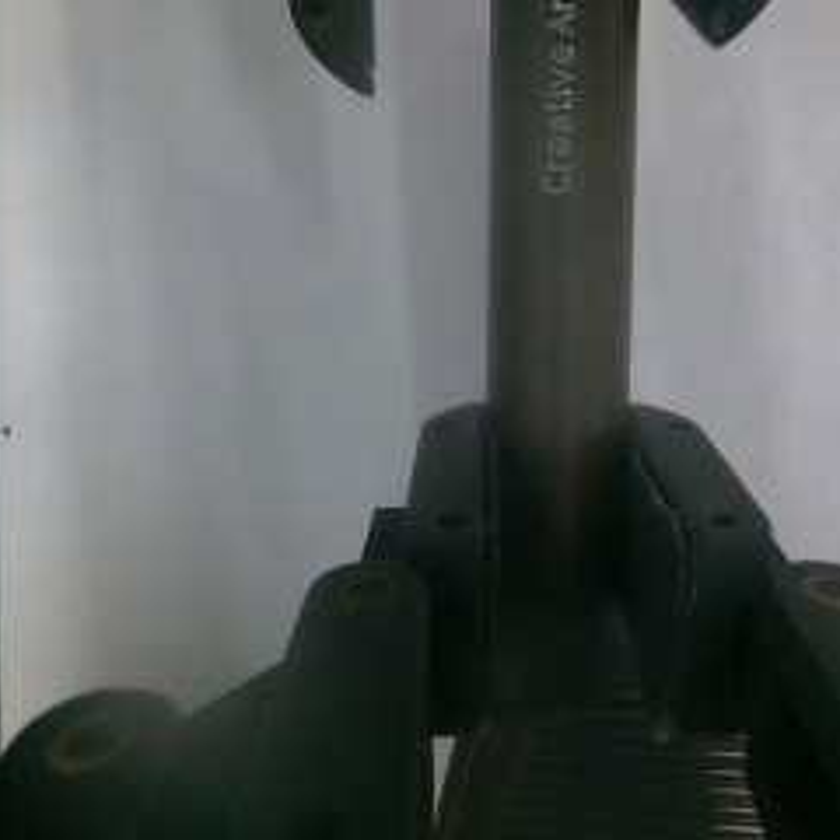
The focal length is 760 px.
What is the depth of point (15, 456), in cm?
15.6
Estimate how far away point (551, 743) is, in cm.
8.5
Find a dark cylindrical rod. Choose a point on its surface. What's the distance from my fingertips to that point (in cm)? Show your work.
Where the fingertips would meet: pixel (545, 462), depth ≈ 11.2 cm
Dark cylindrical rod: pixel (561, 40), depth ≈ 7.7 cm
Forward = object depth - fingertip depth = 7.7 - 11.2 = -3.5 cm
Right of the fingertips ≈ -0.1 cm
Down from the fingertips ≈ -4.5 cm
Distance = sqrt(forward^2 + right^2 + down^2) = sqrt((-3.5)^2 + (-0.1)^2 + (-4.5)^2) = 5.7 cm
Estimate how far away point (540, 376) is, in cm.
8.0
